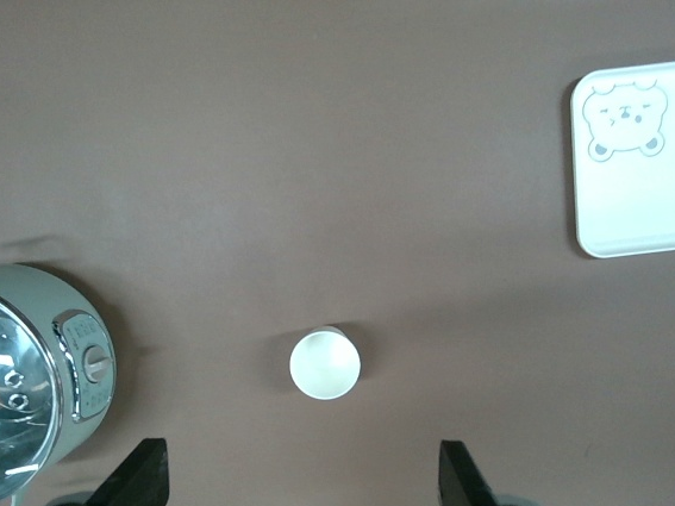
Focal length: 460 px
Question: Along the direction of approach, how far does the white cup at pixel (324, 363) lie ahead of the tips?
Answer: About 35.4 cm.

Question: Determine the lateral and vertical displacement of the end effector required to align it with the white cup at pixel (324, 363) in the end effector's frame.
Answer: Right by 0.1 cm; down by 5.1 cm.

